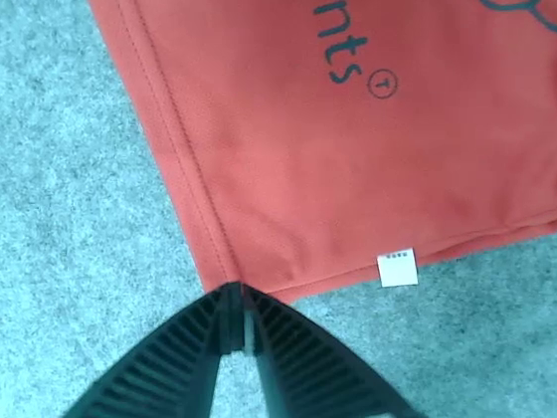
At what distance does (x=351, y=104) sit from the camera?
180 mm

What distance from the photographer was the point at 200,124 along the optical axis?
7.16 inches

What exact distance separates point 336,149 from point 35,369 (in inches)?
7.27

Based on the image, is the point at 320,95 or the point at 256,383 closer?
the point at 320,95

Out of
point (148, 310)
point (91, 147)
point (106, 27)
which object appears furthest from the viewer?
point (148, 310)

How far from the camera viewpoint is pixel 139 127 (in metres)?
0.190

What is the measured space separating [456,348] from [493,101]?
119 mm

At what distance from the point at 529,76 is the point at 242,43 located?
0.364 ft

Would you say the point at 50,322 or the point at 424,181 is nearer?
the point at 424,181

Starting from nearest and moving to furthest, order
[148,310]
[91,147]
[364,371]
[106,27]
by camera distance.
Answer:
[364,371] < [106,27] < [91,147] < [148,310]

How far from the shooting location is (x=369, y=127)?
18.2 cm

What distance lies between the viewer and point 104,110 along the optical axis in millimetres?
187

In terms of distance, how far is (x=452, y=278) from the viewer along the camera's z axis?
0.211 metres

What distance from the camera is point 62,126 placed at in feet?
0.617

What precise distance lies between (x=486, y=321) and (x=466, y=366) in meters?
0.026

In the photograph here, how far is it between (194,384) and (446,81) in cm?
14.6

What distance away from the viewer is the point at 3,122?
0.187 metres

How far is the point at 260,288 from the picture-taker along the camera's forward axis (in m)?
0.201

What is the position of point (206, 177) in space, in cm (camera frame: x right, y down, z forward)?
(-3.0, -1.3, 18.7)

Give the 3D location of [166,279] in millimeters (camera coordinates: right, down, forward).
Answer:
(-52, 33, 209)

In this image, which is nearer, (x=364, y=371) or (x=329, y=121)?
(x=364, y=371)

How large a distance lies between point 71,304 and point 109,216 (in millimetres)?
50

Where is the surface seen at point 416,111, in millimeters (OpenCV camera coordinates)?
(54, -38, 180)
